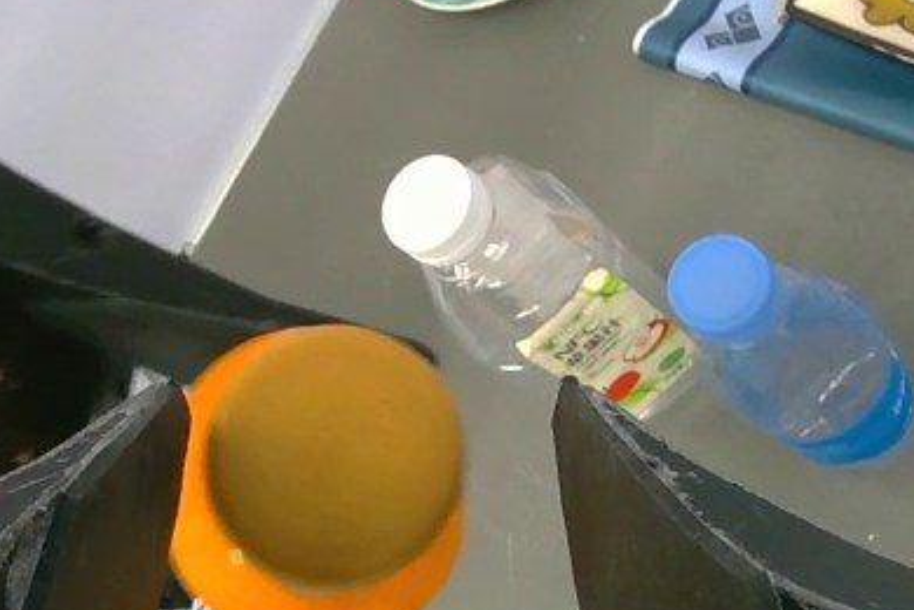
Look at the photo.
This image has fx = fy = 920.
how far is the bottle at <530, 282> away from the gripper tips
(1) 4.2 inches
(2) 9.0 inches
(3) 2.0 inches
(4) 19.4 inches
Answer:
2
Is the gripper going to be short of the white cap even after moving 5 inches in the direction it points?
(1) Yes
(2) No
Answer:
1
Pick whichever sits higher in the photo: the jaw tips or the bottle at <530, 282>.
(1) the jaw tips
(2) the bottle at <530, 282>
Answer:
2
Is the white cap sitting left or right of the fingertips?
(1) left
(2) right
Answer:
2
